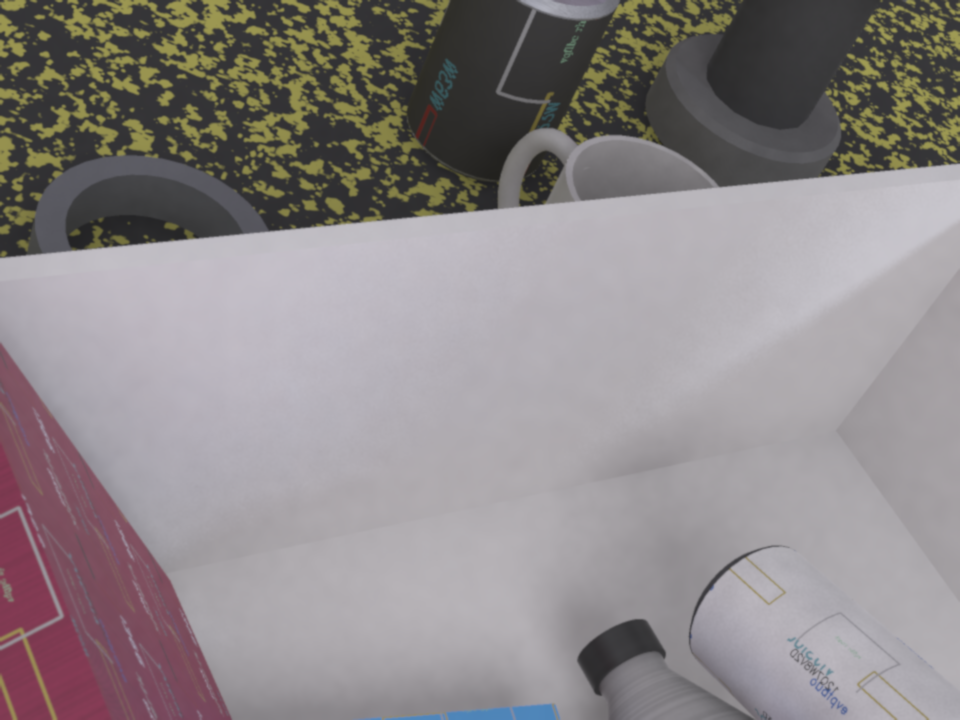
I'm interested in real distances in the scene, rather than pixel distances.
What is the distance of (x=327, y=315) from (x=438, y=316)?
45mm

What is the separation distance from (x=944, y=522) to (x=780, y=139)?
0.794 ft

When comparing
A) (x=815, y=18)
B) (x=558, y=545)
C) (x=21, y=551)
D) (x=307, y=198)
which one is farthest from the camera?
(x=815, y=18)

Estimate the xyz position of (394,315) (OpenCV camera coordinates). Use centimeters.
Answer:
(-2.8, -1.5, 54.6)

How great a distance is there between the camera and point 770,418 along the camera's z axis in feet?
2.442

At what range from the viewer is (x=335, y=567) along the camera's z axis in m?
0.634

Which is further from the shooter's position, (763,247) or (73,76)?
(73,76)

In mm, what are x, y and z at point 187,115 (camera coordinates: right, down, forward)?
(-138, -115, 786)

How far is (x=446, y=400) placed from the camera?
60.3cm

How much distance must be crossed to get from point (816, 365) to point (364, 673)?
0.248 metres

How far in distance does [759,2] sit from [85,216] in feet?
1.197

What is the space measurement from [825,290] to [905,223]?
0.135 ft

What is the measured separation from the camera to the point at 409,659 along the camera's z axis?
617 mm

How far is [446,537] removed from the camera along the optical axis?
0.663m

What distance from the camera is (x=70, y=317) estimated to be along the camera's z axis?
472mm

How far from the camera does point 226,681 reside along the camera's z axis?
58.4cm

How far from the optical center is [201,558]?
0.609m

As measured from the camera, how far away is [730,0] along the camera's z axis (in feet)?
3.405

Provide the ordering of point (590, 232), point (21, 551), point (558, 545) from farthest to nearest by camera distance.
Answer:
point (558, 545), point (590, 232), point (21, 551)

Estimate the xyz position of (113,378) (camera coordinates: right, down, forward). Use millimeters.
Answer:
(-111, 6, 503)

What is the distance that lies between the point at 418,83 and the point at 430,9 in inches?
4.23

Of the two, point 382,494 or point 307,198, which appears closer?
point 382,494
